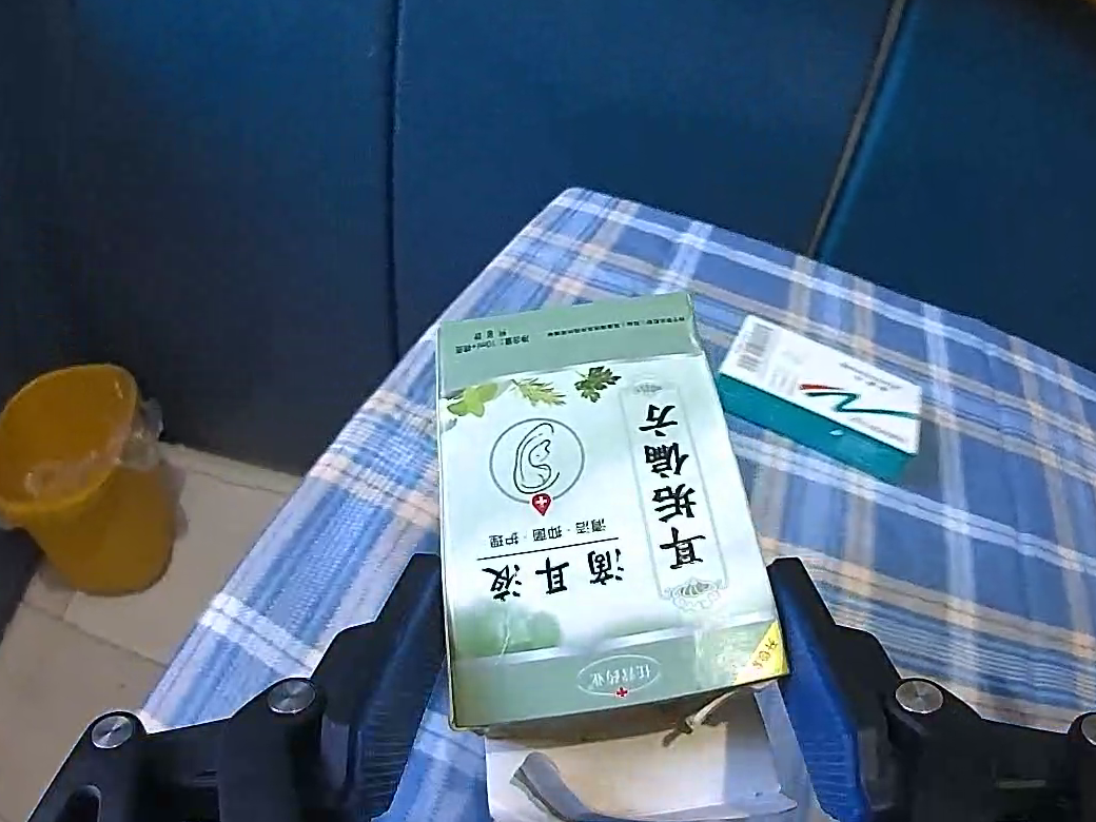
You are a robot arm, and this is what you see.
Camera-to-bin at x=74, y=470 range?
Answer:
51.3 centimeters
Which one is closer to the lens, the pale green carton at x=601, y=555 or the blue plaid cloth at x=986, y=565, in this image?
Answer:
the pale green carton
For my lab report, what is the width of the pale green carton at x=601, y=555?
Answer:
5.5 centimeters
